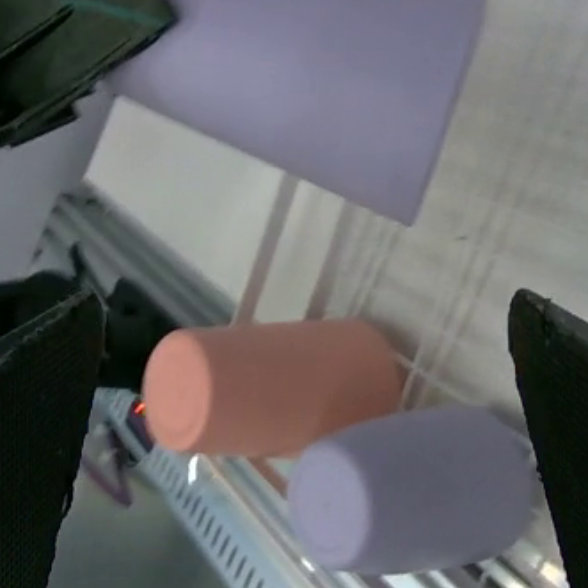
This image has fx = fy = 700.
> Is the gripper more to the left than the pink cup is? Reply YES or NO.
NO
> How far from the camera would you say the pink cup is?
35 centimetres
